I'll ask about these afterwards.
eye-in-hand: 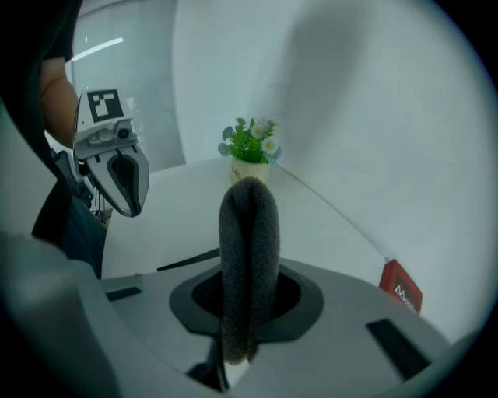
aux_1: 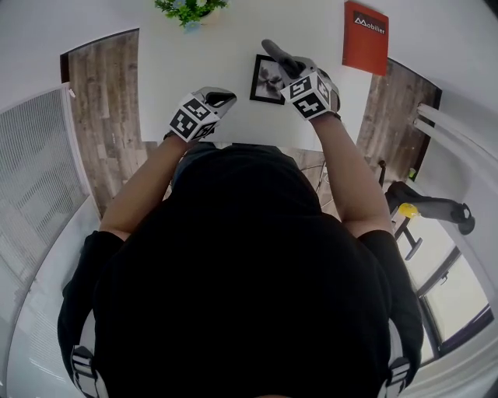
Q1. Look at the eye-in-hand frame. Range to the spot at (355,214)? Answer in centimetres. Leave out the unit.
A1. 26

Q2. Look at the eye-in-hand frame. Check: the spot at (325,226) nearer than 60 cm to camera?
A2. yes

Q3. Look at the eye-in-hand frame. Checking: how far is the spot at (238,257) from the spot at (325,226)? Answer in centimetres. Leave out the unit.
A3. 28

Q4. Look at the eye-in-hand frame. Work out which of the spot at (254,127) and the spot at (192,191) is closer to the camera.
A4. spot at (254,127)

